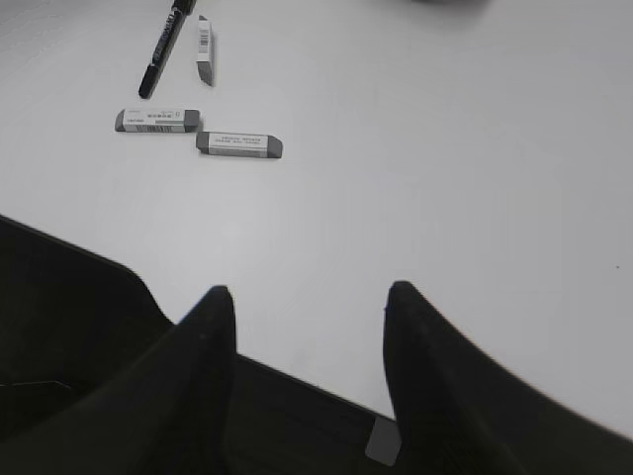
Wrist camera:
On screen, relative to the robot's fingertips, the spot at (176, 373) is lower.
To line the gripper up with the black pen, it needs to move 11.4 cm left.
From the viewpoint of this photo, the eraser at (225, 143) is 36.4 cm away.
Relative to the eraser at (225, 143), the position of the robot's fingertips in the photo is lower.
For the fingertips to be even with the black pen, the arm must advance 33.7 cm.
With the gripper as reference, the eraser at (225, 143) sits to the left.
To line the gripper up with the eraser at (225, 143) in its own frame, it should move 6.2 cm left and 2.6 cm down.
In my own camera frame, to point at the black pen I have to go up.
